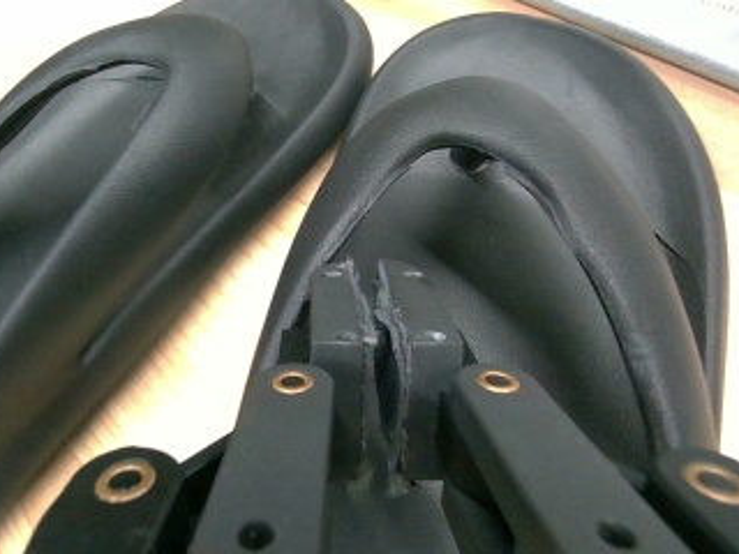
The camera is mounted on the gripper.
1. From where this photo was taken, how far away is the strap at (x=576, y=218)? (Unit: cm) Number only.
9.8
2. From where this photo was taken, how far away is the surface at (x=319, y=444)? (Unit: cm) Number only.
6.1
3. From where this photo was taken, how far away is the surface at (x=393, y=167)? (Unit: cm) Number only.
12.3
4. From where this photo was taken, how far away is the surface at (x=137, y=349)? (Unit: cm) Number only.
15.7
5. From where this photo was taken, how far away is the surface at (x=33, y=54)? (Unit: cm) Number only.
23.6
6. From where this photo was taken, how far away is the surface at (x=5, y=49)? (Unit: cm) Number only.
24.0
